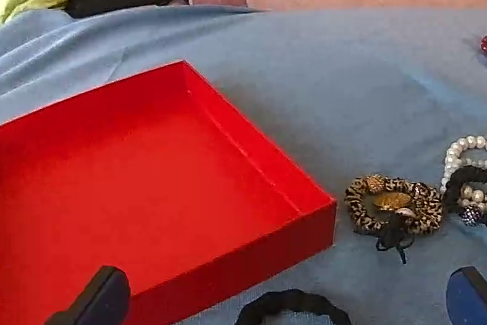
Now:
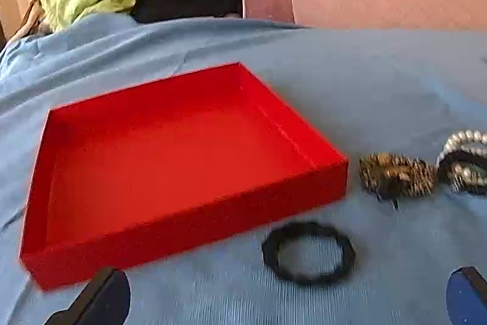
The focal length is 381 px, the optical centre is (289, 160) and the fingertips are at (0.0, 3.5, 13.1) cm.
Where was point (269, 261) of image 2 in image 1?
out of view
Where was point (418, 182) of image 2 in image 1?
[424, 216]
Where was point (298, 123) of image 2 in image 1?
[263, 143]
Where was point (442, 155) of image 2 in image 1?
[447, 175]
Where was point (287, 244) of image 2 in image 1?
out of view
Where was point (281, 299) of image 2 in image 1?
out of view
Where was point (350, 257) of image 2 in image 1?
out of view
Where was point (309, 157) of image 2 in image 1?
[287, 195]
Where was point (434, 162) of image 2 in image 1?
[439, 185]
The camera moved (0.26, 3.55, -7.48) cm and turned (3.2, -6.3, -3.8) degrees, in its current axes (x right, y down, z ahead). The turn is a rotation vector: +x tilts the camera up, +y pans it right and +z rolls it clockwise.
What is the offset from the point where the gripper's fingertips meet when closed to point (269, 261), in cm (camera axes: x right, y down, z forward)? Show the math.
Same point in image 1: out of view, so can't triangulate
Depth by eye ~ 22.5 cm
Right of the camera = (x - centre x) * depth / focal length = (269 - 289) * 22.5 / 381 = -1.2 cm
Down from the camera = (y - centre y) * depth / focal length = (261 - 160) * 22.5 / 381 = 6.0 cm
Offset = (right, down, depth) - fingertips = (-1.2, 6.0, 22.5) - (0.0, 3.5, 13.1) = (-1.2, 2.5, 9.4) cm
Between the fingers? no
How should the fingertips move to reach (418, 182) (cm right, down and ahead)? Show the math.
Same point in image 1: (424, 216)
Lens distortion: small
With the camera's turn undone = (424, 216) rotated by (-3.2, 6.3, 3.8) degrees = (470, 252)
Shift in y = 252 - 182 = 70 px
Pixels from centre = 252 - 160 = 92 px
Depth = (focal length * move down - pixels from centre * move ahead) / shift = (381 * 3.55 - 92 * (-7.48)) / 70 = (1352.55 - (-688.16)) / 70 = 2040.71 / 70 = 29.2 cm
Right of the camera ~ 10.3 cm
Down from the camera ~ 1.8 cm
Offset = (right, down, depth) - fingertips = (10.3, 1.8, 29.2) - (0.0, 3.5, 13.1) = (10.3, -1.7, 16.1) cm
Between the fingers? no
